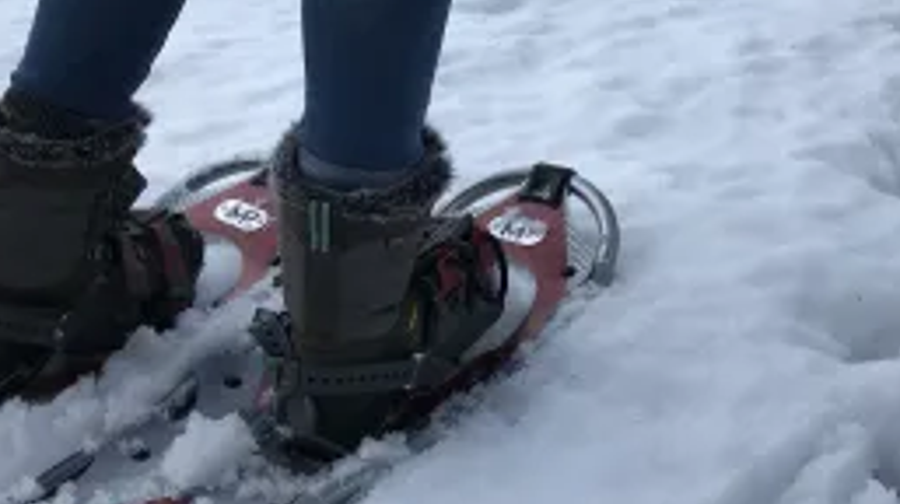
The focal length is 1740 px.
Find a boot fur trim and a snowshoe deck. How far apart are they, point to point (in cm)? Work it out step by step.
Boot fur trim: pixel (369, 197), depth ≈ 122.5 cm
Snowshoe deck: pixel (162, 488), depth ≈ 126.3 cm
Difference in the image plane ≈ 26.3 cm
Depth difference = 126.3 - 122.5 = 3.8 cm
Distance = √(difference in the image plane² + depth difference²) = √(26.3² + 3.8²) = 26.6 cm
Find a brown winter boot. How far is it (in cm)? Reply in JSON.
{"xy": [369, 306], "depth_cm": 124.4}
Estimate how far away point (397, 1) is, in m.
1.207
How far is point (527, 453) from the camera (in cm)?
127.7
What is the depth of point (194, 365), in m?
1.356
